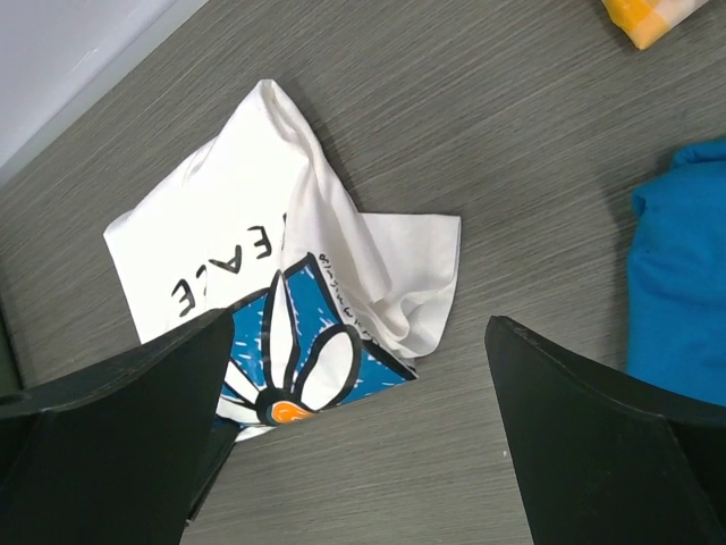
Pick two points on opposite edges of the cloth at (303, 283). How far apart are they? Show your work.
Physical span ≈ 23.5 cm
Edges: (182, 163), (403, 381)
Span in pixels = √((403 - 182)² + (381 - 163)²) = 310 px
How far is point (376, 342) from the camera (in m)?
0.287
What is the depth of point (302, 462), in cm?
37.7
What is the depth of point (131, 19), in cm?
40.0
